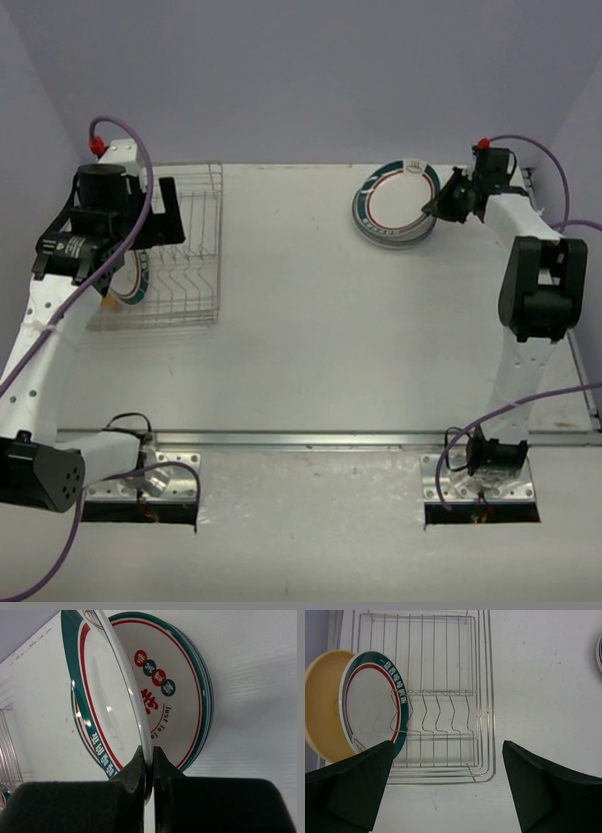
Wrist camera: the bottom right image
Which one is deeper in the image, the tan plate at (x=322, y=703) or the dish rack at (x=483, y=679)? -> The dish rack
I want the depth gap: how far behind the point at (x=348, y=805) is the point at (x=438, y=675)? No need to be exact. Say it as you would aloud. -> Thirty-six centimetres
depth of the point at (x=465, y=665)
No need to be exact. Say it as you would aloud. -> Forty-five centimetres
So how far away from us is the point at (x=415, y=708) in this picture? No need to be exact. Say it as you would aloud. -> Forty-three centimetres
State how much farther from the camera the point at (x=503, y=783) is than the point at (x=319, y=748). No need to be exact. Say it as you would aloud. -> Eighteen centimetres
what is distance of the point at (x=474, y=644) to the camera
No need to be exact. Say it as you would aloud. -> Forty-six centimetres
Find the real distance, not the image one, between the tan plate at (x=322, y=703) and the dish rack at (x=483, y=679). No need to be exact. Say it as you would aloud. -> Thirty-four centimetres
